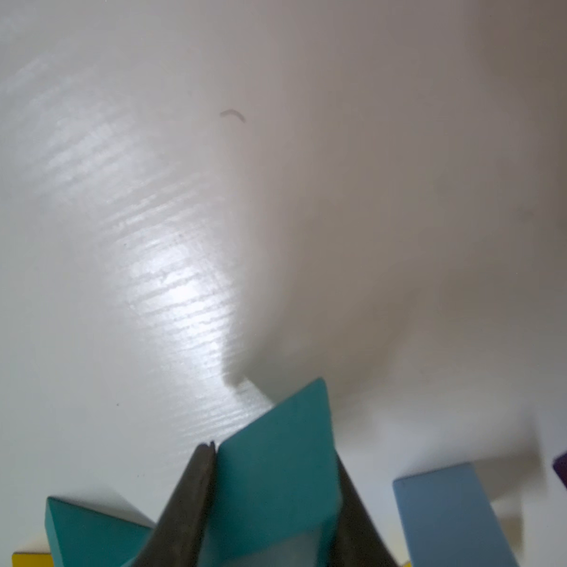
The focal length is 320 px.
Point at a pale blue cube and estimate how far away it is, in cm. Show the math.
Location: (452, 515)
Edges: (404, 535), (494, 513)
Apparent size = √((494 - 404)² + (535 - 513)²) = 93 px
Physical size ≈ 2.8 cm
Depth = focal length · physical size / apparent size = 320 · 2.8 / 93 = 9.6 cm
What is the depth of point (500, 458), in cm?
11.5
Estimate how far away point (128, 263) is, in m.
0.09
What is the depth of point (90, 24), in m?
0.06
